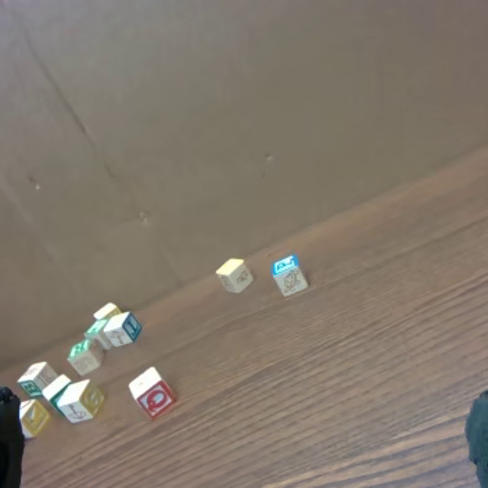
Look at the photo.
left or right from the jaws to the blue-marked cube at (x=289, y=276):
Right.
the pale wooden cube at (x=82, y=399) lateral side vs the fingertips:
Left.
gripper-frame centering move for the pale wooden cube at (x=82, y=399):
183 millimeters to the left and 268 millimeters down.
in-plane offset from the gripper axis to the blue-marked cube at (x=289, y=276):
34 millimeters to the right and 163 millimeters down.
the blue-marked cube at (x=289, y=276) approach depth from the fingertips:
365 millimeters.
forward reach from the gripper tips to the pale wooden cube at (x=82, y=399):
286 millimeters.
